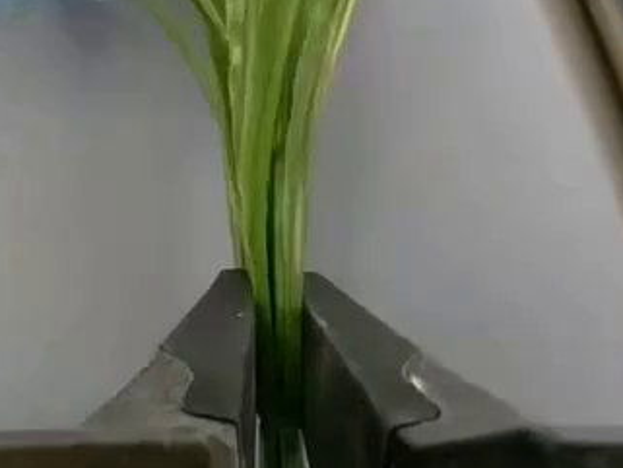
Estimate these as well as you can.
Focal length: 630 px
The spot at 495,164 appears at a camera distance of 15.3 cm.
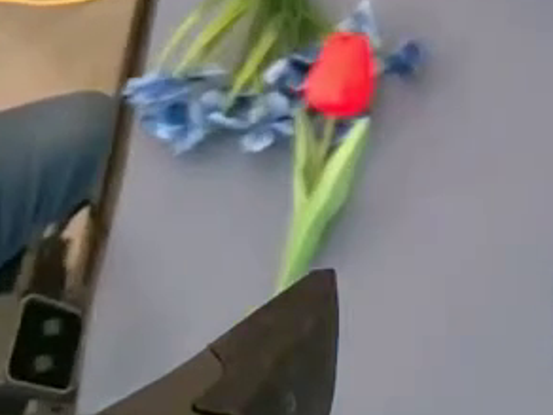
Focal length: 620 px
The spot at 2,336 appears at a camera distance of 31.0 cm.
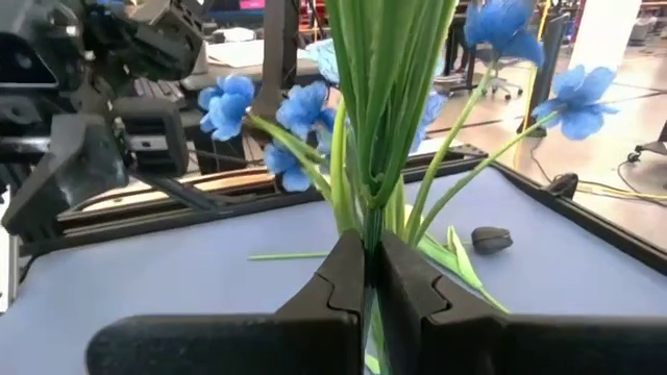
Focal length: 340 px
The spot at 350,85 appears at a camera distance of 9.2 cm.
